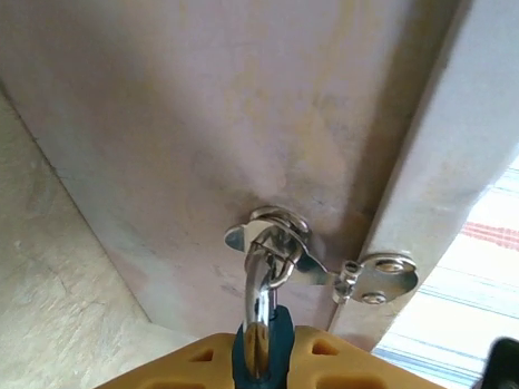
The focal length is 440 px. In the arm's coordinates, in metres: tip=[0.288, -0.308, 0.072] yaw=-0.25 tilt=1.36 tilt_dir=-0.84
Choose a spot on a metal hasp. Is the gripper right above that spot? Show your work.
Metal hasp: at (280, 235)
Going straight down, the gripper lands at: (29, 286)
Offset right in the picture ≈ 0.018 m
Offset up in the picture ≈ 0.022 m
Picture right, in the arm's axes = (cos(yaw), sin(yaw)) = (cos(-0.25), sin(-0.25)) = (0.969, -0.247)
Picture up, in the arm's axes = (-sin(yaw), cos(yaw)) = (0.247, 0.969)
Move = offset right × picture right + offset up × picture up = 0.018 × (0.969, -0.247) + 0.022 × (0.247, 0.969) = (0.023, 0.017) m
Goal = tip + move = (0.288, -0.308) + (0.023, 0.017) = (0.311, -0.291) m
Length of the move = √(0.023² + 0.017²) = 0.029 m
Lined up (within 0.02 m)? 0.029 ≥ 0.02, so no
